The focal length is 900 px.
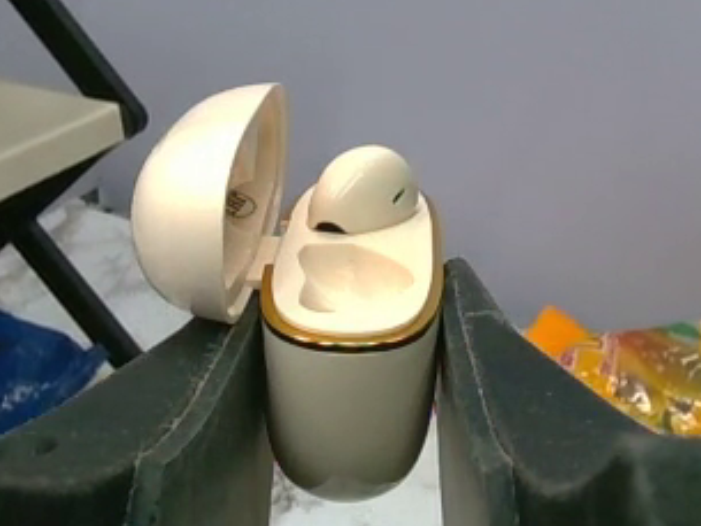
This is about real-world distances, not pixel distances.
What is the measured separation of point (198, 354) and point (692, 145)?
24.98 inches

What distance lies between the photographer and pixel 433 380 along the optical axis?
0.384 feet

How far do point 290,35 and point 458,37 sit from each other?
156mm

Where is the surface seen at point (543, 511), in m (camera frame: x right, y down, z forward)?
(0.010, 0.013, 0.047)

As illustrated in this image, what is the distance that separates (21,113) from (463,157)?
37.4 cm

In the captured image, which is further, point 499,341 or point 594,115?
point 594,115

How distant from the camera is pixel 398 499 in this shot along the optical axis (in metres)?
0.586

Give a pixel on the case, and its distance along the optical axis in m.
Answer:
[345, 389], 0.108 m

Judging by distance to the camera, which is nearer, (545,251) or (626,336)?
(626,336)

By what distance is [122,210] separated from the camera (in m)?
0.944

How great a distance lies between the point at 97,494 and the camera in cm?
5.8

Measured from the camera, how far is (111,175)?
0.953 metres

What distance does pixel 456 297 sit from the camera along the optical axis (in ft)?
0.416

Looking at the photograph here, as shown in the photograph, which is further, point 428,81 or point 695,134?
point 428,81

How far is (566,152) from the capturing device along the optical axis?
0.713 meters

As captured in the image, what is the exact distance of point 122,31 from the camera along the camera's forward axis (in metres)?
0.855

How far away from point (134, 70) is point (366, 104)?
0.248 m

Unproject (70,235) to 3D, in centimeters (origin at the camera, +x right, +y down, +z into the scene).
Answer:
(-26.4, -2.8, 86.4)
